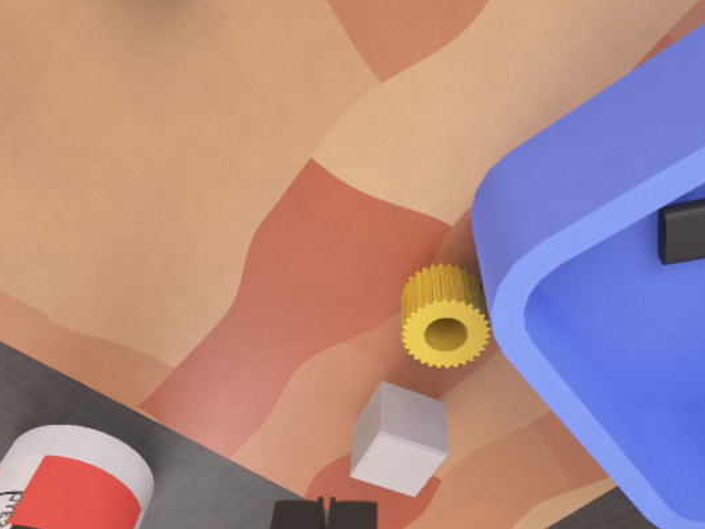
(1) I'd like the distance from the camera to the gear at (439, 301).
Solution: 184 millimeters
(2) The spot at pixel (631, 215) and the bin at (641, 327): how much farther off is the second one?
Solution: 74 millimeters
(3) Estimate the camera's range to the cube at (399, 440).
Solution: 208 millimeters
